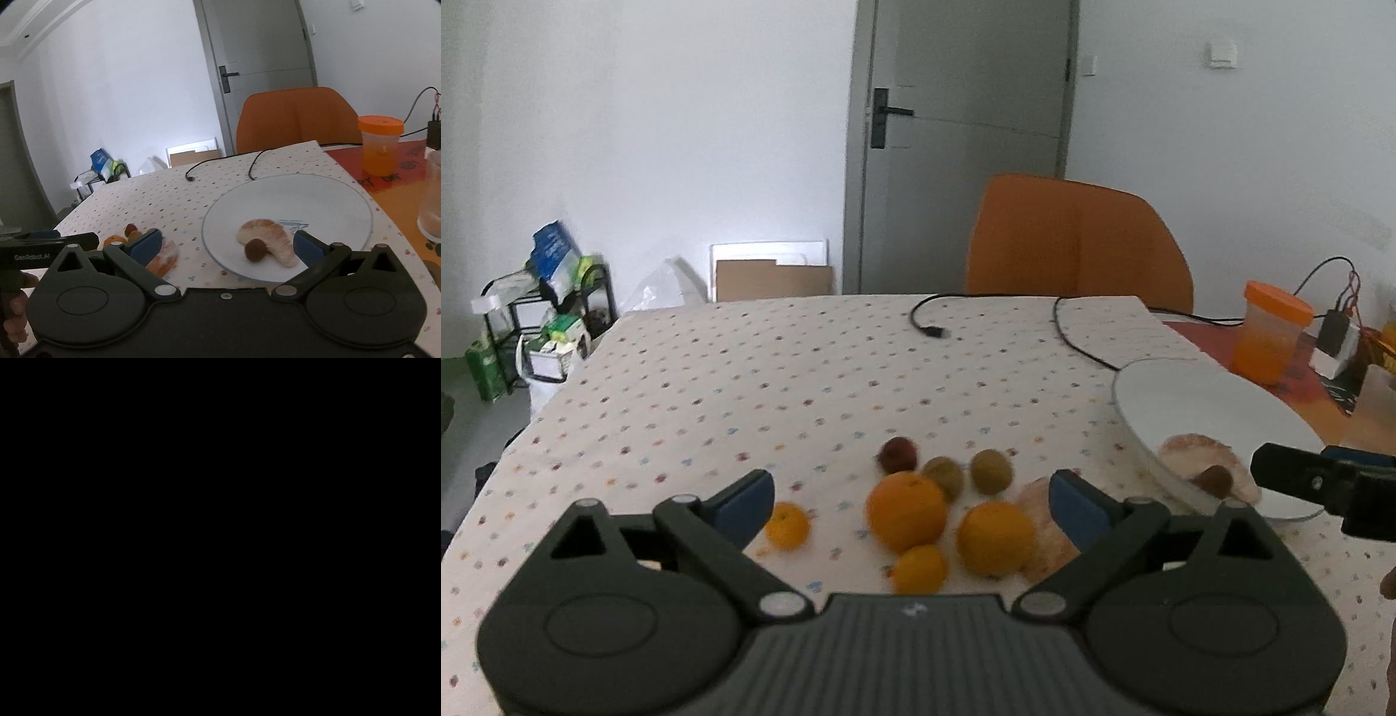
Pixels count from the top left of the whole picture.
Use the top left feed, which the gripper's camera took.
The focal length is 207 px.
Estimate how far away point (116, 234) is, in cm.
33.0
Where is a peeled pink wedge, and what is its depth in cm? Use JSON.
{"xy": [268, 239], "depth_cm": 22.4}
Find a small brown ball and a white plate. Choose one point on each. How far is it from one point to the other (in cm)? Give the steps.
Small brown ball: pixel (255, 248), depth ~ 21.4 cm
White plate: pixel (331, 193), depth ~ 26.9 cm
Difference in the image plane ~ 13.1 cm
Depth difference = 26.9 - 21.4 = 5.5 cm
Straight-line distance = sqrt(difference in the image plane**2 + depth difference**2) = sqrt(13.1**2 + 5.5**2) = 14.2 cm
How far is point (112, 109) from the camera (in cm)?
163.4
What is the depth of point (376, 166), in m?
0.324
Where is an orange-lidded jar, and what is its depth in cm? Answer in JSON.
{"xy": [379, 149], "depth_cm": 30.3}
